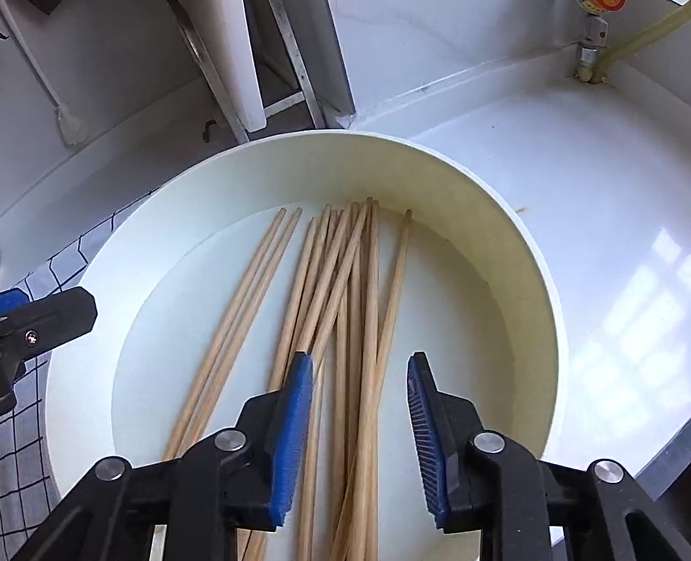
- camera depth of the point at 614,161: 11.4 inches
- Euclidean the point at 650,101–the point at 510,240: 12.8 inches
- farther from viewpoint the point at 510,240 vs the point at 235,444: the point at 510,240
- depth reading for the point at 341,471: 7.2 inches
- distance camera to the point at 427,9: 10.6 inches
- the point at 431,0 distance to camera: 10.4 inches
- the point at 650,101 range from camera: 12.0 inches
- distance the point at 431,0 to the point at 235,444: 13.3 inches
